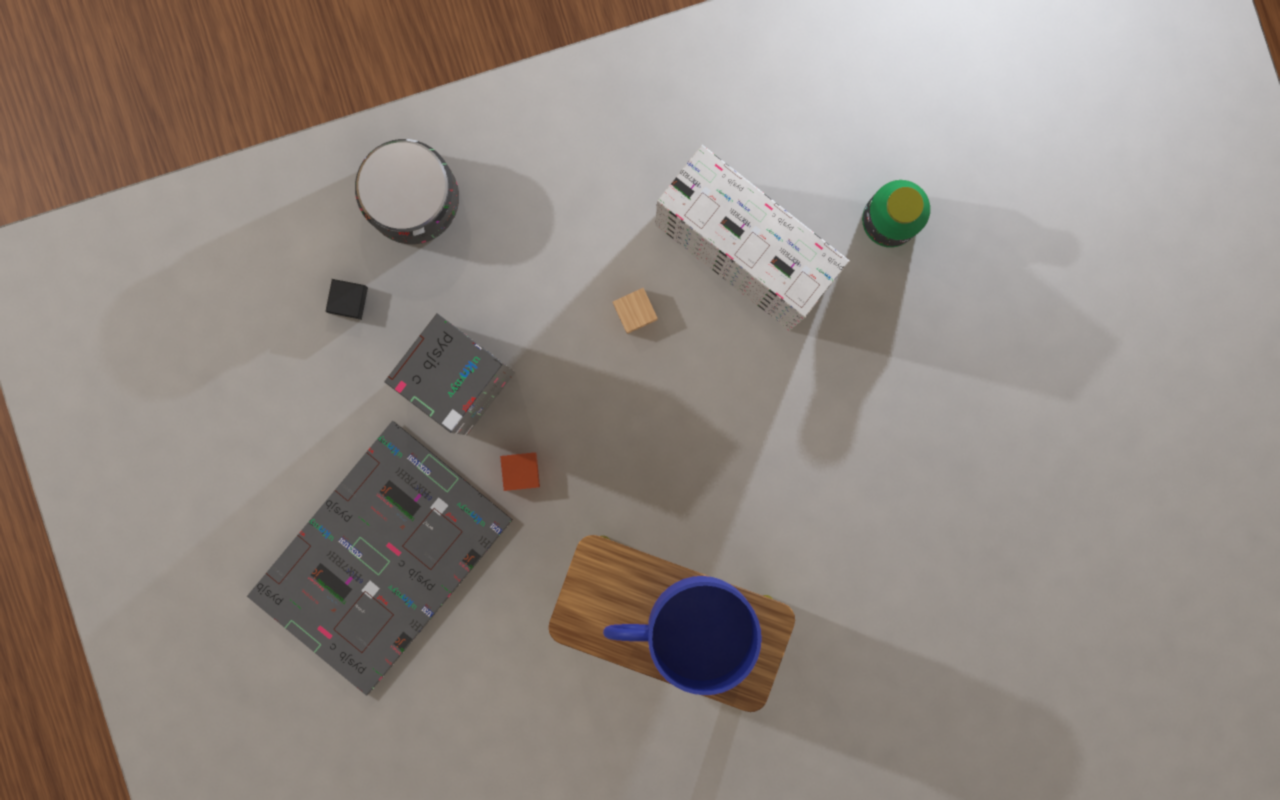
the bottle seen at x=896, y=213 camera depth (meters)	2.30
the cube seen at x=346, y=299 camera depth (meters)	2.40
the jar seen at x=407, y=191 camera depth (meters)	2.33
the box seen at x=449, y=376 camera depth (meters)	2.21
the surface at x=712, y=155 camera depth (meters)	2.21
